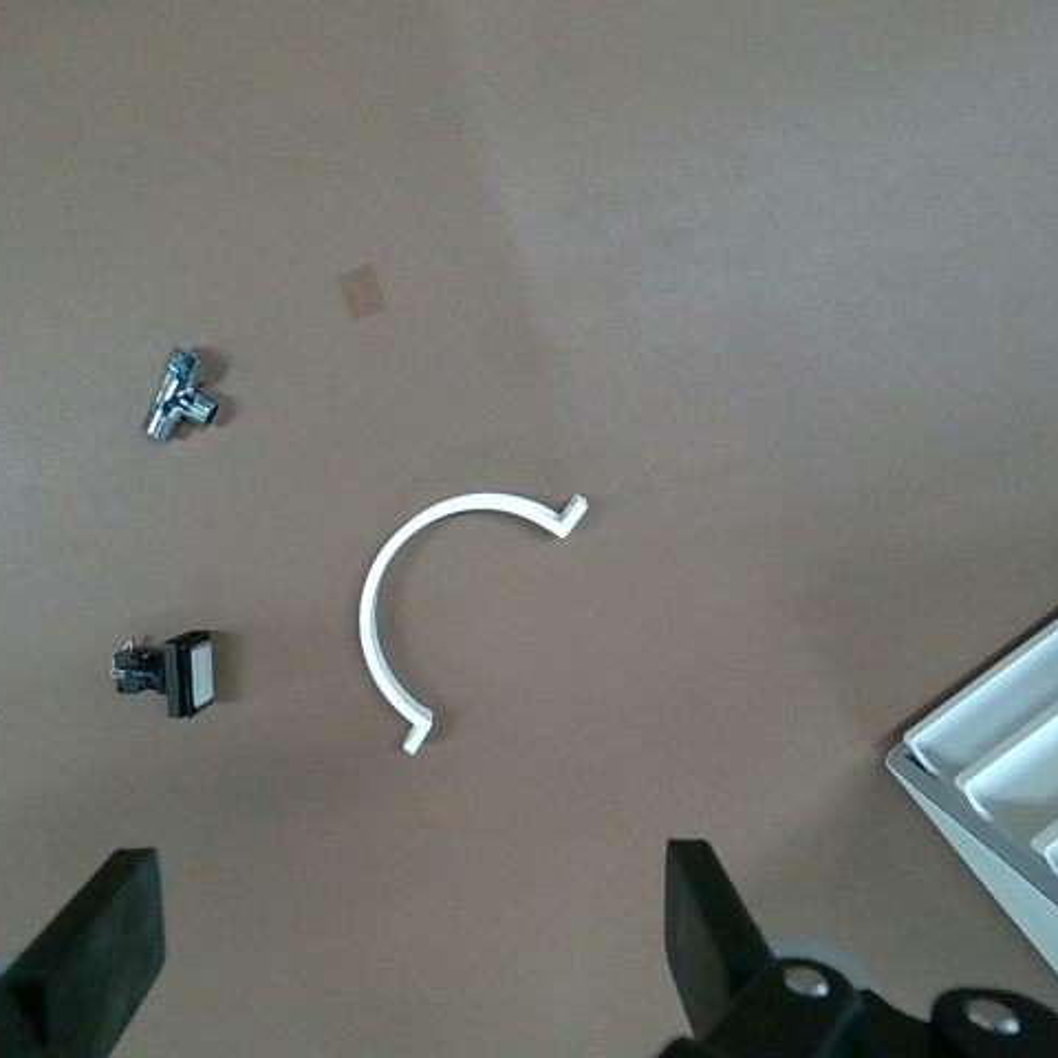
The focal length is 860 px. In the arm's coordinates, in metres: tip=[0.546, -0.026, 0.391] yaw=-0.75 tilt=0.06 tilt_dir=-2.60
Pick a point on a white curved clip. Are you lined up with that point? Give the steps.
White curved clip: pixel (560, 523)
Where the gripper would land: (466, 547)
Gap right in the image ≈ 0.060 m
Gap up in the image ≈ 0.016 m
Image right, in the arm's axes = (cos(yaw), sin(yaw)) = (cos(-0.75), sin(-0.75)) = (0.732, -0.682)
Image up, in the arm's axes = (-sin(yaw), cos(yaw)) = (0.682, 0.732)
Move = gap right · image right + gap up · image up = 0.060 · (0.732, -0.682) + 0.016 · (0.682, 0.732) = (0.055, -0.029) m
Goal = tip + move = (0.546, -0.026) + (0.055, -0.029) = (0.601, -0.055) m
Length of the move = √(0.055² + (-0.029)²) = 0.062 m
Lined up (within 0.02 m)? 0.062 ≥ 0.02, so no
